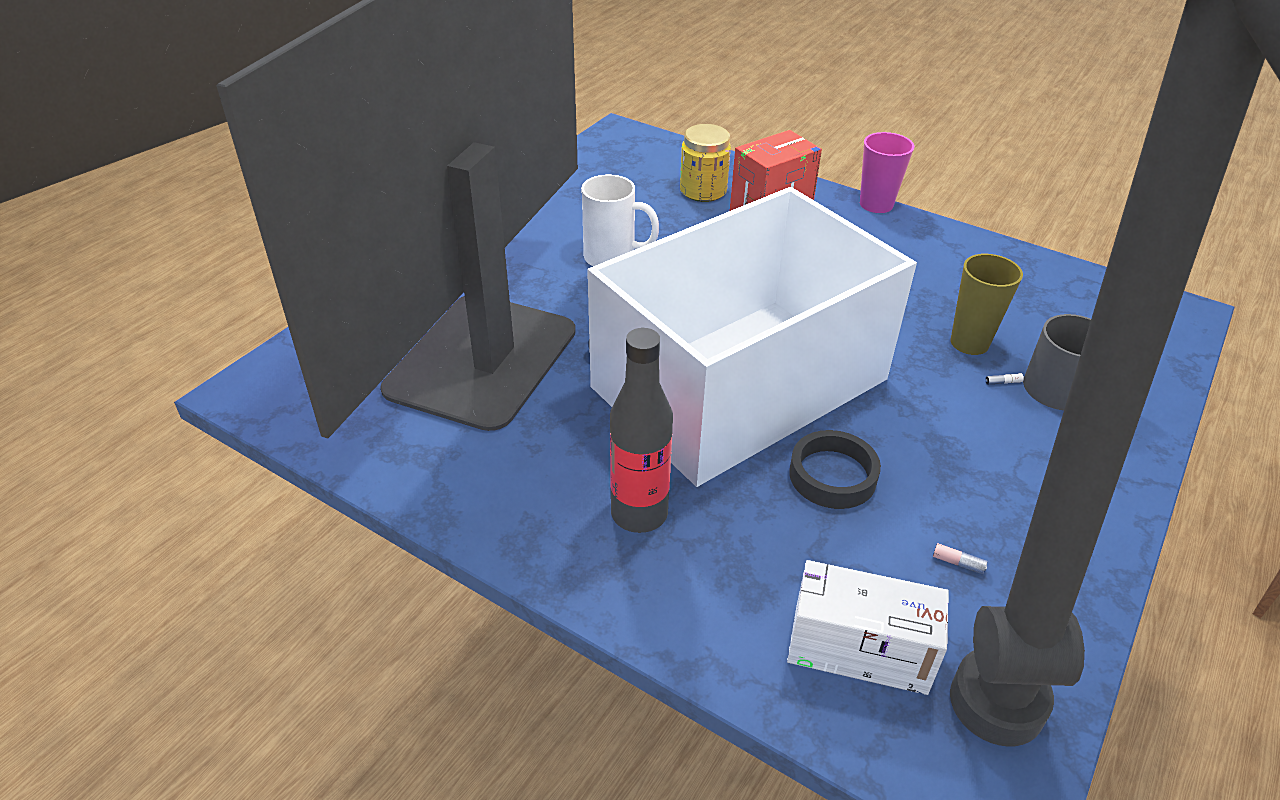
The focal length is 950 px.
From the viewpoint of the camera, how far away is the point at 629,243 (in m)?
1.305

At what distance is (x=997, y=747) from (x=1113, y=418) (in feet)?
1.092

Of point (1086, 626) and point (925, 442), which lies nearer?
point (1086, 626)

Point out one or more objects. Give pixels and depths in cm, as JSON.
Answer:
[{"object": "battery", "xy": [1004, 379], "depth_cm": 114.3}]

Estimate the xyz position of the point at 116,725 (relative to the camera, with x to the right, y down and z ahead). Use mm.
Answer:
(-811, 504, 1469)

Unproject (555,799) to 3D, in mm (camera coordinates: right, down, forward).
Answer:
(-124, 587, 1393)

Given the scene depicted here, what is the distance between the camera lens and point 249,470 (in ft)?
6.131

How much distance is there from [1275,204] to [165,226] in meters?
3.059

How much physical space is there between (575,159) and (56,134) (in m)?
2.070

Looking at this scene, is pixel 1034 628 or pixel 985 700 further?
pixel 985 700

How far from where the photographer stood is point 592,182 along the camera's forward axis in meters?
1.292

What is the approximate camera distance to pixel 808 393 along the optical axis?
105.4 centimetres

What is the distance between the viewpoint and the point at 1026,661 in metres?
0.740

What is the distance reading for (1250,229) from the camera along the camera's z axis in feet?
8.465

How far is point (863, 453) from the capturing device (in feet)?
3.395

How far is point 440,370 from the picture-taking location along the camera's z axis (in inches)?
44.81

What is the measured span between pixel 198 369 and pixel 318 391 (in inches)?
55.44

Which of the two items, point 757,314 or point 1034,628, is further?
point 757,314
